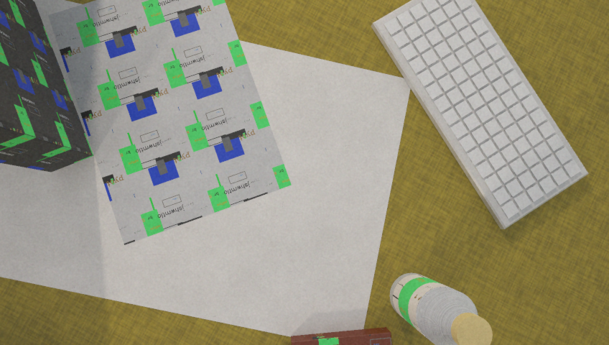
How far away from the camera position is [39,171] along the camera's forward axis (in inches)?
20.94

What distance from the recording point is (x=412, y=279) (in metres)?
0.504

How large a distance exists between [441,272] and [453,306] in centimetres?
15.2

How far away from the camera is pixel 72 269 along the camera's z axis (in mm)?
524

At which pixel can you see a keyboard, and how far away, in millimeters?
[480, 105], 553 millimeters

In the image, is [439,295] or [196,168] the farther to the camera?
[196,168]

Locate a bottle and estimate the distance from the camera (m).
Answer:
[439, 311], 0.405 m

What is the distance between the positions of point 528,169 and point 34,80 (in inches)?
22.30

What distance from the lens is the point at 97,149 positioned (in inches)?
21.17

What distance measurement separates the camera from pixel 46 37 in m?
0.540

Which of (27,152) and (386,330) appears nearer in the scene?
(27,152)

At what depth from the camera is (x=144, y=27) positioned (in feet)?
1.819

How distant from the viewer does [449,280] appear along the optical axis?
0.548 m

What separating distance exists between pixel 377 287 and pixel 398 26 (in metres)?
0.321

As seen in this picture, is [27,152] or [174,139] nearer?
[27,152]

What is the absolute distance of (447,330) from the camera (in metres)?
0.390

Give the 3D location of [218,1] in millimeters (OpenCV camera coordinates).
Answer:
(-108, -215, 563)

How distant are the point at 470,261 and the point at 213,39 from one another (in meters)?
0.420

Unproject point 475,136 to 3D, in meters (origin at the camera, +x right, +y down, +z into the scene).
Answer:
(0.209, -0.044, 0.549)
